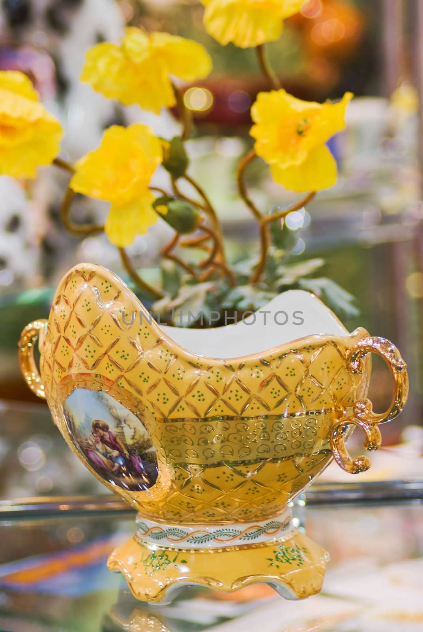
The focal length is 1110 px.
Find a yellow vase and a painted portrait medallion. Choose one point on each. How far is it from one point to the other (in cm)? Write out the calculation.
Yellow vase: at (206, 425), depth ≈ 78.8 cm
Painted portrait medallion: at (111, 439), depth ≈ 81.6 cm
Gap in the image plane ≈ 7.1 cm
Depth gap = 81.6 - 78.8 = 2.8 cm
Straight-line distance = sqrt(gap in the image plane^2 + depth gap^2) = sqrt(7.1^2 + 2.8^2) = 7.6 cm
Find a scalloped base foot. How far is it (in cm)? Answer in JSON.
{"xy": [223, 567], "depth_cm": 84.6}
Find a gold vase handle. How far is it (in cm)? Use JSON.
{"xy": [365, 406], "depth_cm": 80.8}
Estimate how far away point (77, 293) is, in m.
0.81
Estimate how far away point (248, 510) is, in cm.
83.9
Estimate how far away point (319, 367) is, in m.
0.80
